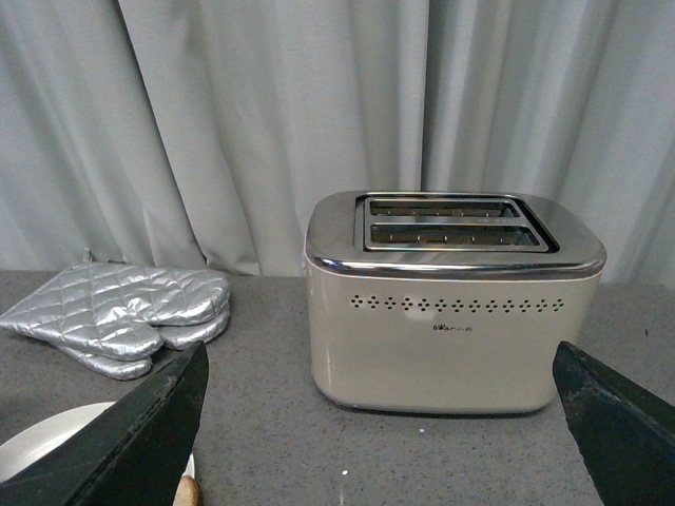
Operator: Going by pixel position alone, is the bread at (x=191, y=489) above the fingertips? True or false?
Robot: False.
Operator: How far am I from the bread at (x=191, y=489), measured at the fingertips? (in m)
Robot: 0.292 metres.
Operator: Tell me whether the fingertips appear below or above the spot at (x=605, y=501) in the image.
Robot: Above.
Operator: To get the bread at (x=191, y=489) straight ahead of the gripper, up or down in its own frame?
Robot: Down.
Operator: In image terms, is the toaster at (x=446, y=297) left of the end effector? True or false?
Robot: False.
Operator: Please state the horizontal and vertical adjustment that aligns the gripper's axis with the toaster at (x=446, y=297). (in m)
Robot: 0.076 metres to the right, then 0.120 metres down.
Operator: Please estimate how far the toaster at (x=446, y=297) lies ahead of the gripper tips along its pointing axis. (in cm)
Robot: 19.2 centimetres.
